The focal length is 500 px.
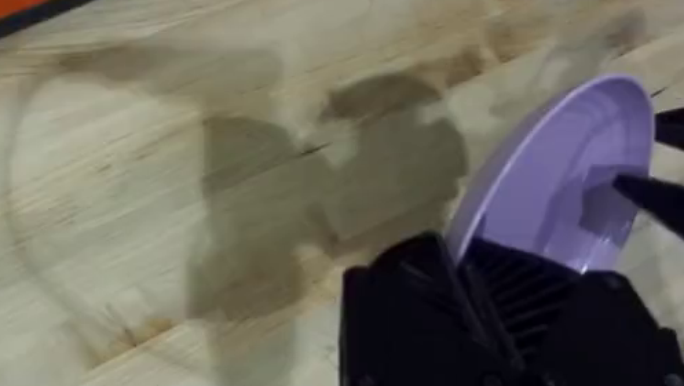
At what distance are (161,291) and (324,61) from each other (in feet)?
0.813

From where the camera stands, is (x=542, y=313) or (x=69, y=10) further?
(x=69, y=10)

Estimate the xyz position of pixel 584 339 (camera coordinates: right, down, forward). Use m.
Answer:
(0.067, 0.040, 0.138)

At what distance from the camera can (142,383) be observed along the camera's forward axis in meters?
0.423

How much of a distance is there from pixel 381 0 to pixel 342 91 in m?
0.092

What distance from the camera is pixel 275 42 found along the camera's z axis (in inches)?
17.41

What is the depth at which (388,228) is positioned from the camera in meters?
0.491

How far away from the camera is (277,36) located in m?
0.442

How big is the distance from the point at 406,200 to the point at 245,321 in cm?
19.3

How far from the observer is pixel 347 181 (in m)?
0.473

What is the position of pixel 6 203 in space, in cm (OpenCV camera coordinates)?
(-25.9, 0.8, 38.1)

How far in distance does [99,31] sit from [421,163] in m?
0.304

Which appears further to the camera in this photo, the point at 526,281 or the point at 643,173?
the point at 643,173

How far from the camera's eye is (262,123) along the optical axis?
44.2cm

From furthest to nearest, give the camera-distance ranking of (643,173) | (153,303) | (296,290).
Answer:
(296,290), (153,303), (643,173)

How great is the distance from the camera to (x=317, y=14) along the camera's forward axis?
1.486 feet

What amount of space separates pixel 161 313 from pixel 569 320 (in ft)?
1.189

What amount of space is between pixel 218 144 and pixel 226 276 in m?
0.117

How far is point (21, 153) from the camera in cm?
38.2

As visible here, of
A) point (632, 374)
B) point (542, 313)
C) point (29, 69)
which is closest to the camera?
point (632, 374)

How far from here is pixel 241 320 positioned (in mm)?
448

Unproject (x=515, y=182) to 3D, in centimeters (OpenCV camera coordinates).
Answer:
(7.4, -0.4, 21.8)

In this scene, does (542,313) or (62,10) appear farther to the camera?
(62,10)
